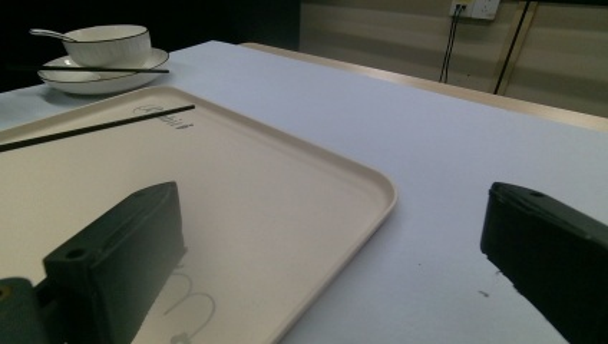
Question: Which has more distance from the camera: the spot at pixel (273, 86) or the spot at pixel (413, 247)?
a) the spot at pixel (413, 247) b) the spot at pixel (273, 86)
Answer: b)

Question: Need to know the nearer one: the spot at pixel (406, 92) or the spot at pixel (574, 177).
a) the spot at pixel (406, 92) b) the spot at pixel (574, 177)
Answer: b)

Question: How far into the scene is the spot at pixel (125, 278), counting from the camera?
a) 3.3 centimetres b) 6.2 centimetres
Answer: b)

Question: The spot at pixel (247, 268) vs the spot at pixel (261, 148), which is nearer the lens?
a) the spot at pixel (261, 148) b) the spot at pixel (247, 268)
Answer: b)

